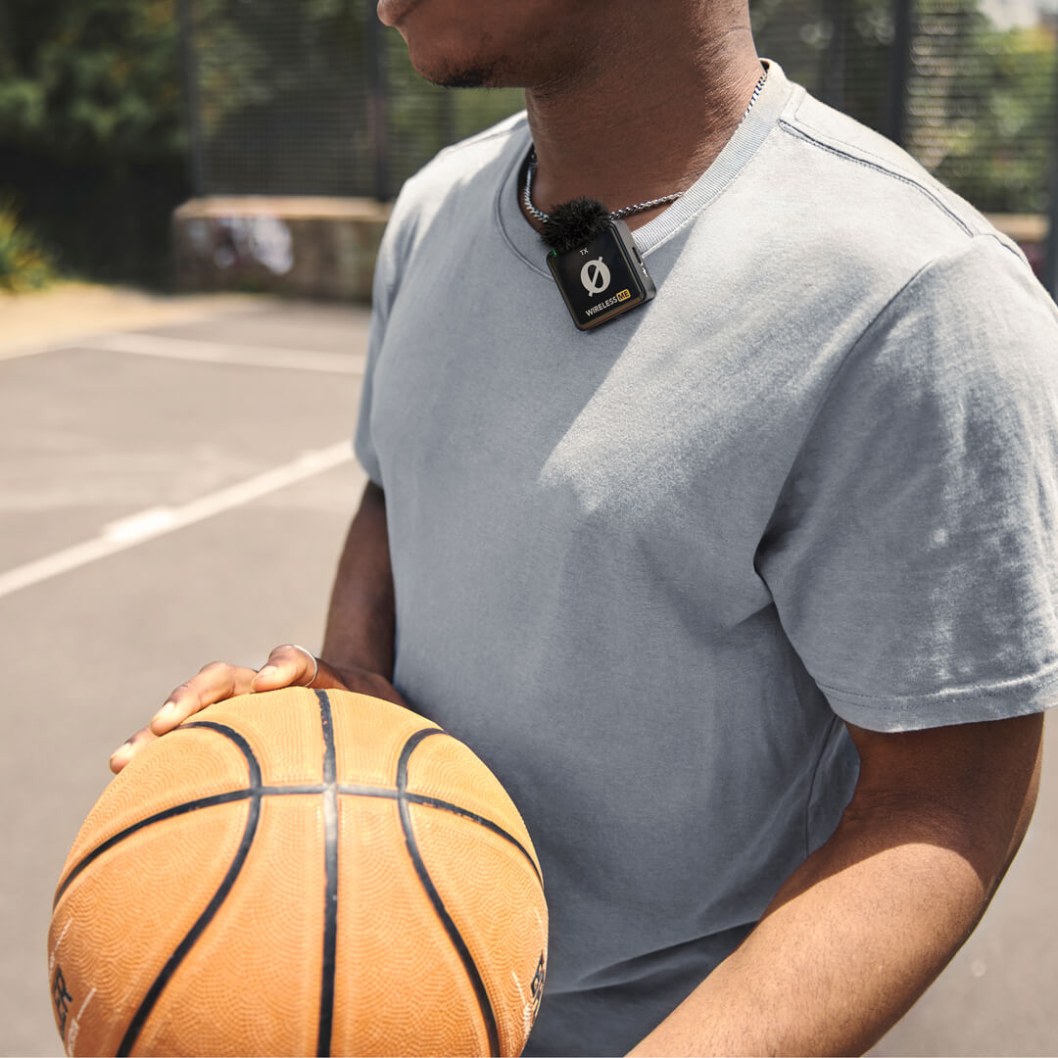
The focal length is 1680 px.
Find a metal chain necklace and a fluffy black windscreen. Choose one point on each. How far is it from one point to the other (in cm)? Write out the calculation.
Metal chain necklace: at (627, 208), depth ≈ 88.0 cm
Fluffy black windscreen: at (574, 224), depth ≈ 87.8 cm
Gap across the image ≈ 2.9 cm
Depth gap = 88.0 - 87.8 = 0.2 cm
Total distance = √(gap across the image² + depth gap²) = √(2.9² + 0.2²) = 2.9 cm
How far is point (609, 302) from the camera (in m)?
0.841
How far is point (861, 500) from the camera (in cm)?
78.2
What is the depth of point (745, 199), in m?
0.828
